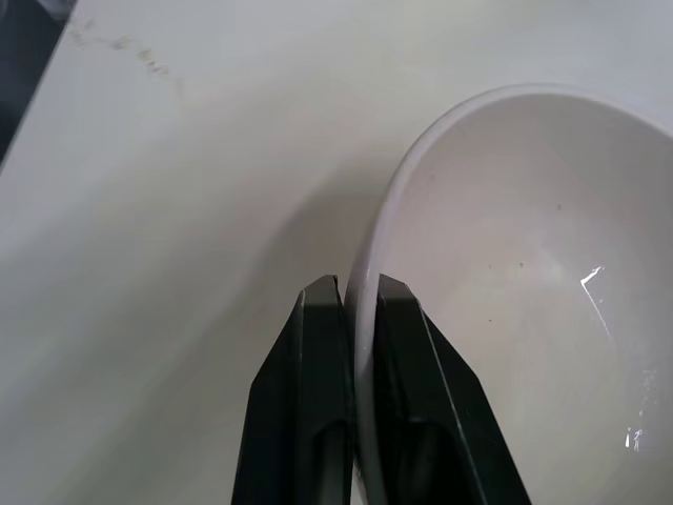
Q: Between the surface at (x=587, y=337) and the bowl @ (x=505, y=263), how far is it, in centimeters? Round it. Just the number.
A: 4
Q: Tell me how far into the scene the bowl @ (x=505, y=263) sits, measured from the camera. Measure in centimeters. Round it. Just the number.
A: 14
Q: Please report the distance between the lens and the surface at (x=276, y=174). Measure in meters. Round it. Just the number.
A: 0.16
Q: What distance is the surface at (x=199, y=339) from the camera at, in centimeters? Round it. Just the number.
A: 13
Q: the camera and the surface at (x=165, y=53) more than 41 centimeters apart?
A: no
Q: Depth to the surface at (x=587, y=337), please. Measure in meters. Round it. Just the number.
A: 0.14
